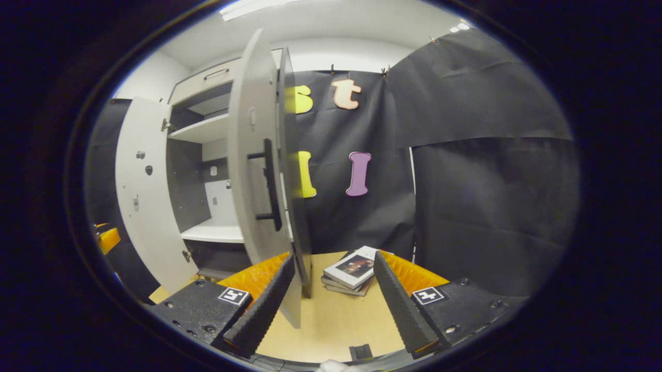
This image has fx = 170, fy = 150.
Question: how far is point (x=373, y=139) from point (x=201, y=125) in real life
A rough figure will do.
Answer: 92 centimeters.

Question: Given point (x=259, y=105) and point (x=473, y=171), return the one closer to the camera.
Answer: Point (x=259, y=105).

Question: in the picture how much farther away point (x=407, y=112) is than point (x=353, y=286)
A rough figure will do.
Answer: 33 centimeters.

